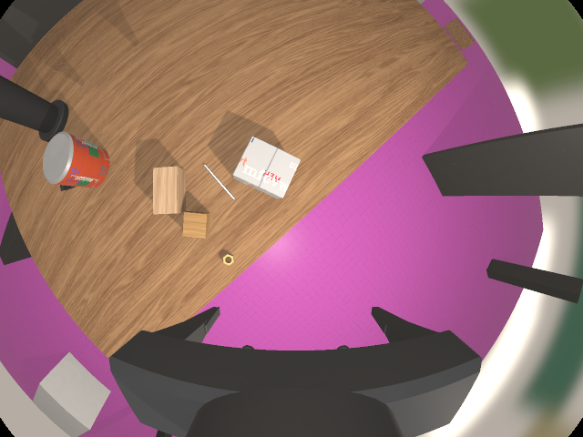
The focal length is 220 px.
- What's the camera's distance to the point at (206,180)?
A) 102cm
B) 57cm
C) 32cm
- C
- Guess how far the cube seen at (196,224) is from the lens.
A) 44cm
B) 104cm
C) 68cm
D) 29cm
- D
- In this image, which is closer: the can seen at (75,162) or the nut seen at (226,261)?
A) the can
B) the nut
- A
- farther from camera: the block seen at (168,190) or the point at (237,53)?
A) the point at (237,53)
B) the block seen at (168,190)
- A
